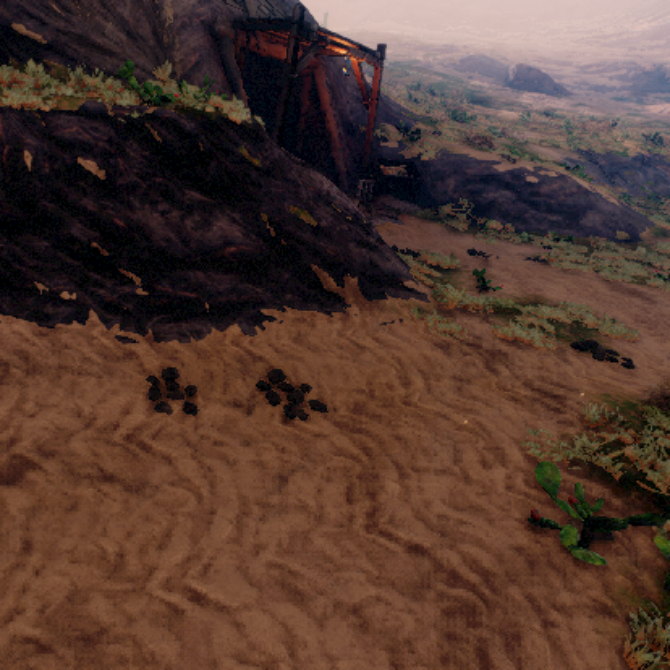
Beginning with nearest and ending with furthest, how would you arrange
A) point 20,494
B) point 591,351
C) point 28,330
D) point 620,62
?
point 20,494, point 28,330, point 591,351, point 620,62

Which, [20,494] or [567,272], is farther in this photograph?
[567,272]

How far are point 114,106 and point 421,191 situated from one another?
1314 centimetres

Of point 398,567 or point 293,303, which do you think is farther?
point 293,303

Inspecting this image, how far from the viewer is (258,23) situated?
13221mm

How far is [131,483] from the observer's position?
3677 mm

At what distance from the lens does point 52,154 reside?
226 inches

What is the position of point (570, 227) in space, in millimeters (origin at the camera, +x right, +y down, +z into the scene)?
(7729, -3613, 17890)

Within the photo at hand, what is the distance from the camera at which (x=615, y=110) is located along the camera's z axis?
49438mm

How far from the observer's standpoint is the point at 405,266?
32.0 ft

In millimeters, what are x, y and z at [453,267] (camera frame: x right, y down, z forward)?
(2601, -1520, 11804)

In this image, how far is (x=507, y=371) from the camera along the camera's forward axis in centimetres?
674

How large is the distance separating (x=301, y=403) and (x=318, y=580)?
2.09 m

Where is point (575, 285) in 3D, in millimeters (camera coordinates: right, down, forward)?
(5264, -1121, 12000)

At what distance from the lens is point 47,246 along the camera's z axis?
5298 millimetres

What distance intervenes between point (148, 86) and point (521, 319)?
6.86 metres

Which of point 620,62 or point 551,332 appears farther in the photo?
point 620,62

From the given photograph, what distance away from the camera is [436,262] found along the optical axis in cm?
1180

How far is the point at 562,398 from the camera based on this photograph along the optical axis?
20.6 feet

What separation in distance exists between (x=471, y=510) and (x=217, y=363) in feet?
9.14

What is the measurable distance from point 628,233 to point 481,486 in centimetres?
1753

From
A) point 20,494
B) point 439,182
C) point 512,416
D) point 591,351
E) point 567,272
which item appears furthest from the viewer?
point 439,182

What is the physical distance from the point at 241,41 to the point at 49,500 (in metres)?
14.0
